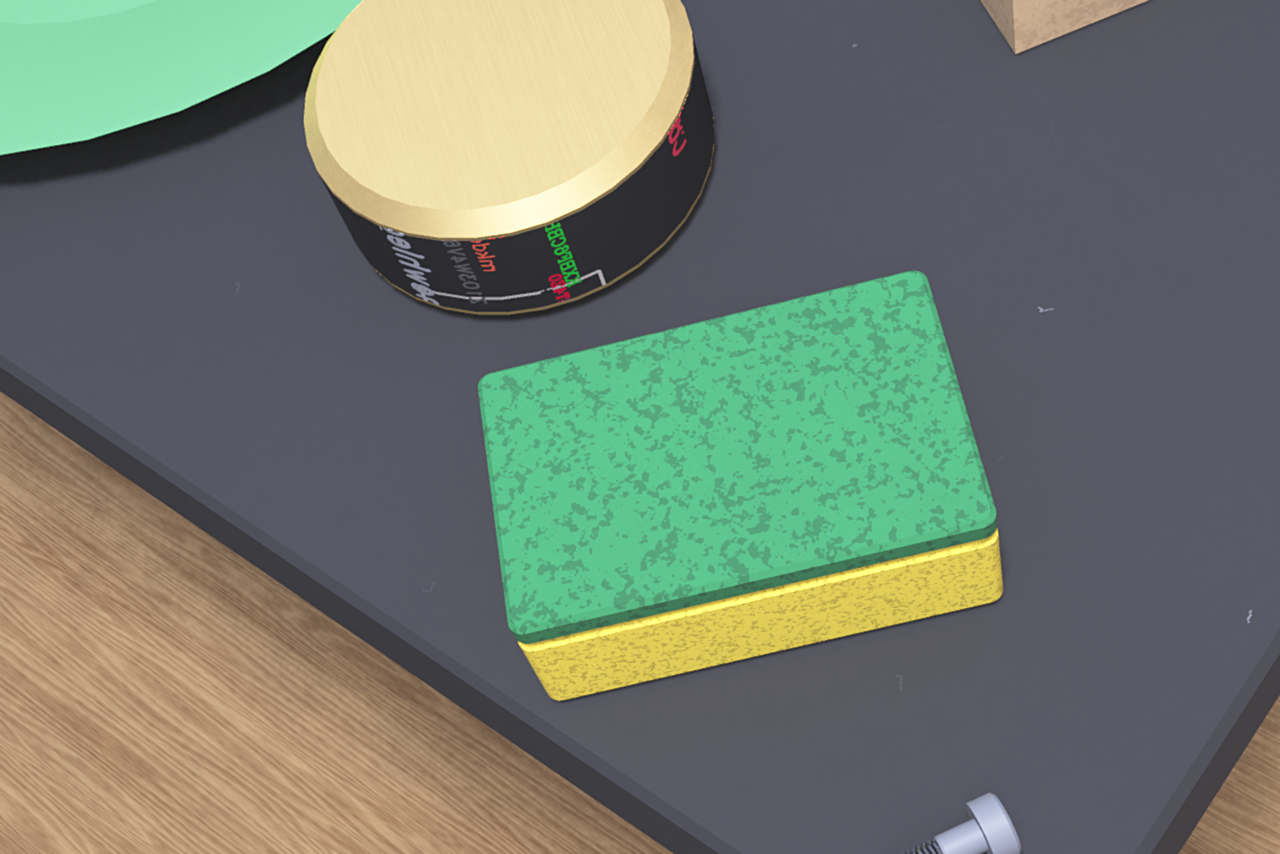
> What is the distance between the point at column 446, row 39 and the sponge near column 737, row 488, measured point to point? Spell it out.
thirteen centimetres
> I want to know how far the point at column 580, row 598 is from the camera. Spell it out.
thirty-four centimetres
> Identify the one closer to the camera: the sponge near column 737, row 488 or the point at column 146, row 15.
the sponge near column 737, row 488
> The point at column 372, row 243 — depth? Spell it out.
forty-one centimetres
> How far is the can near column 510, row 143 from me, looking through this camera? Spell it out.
thirty-nine centimetres
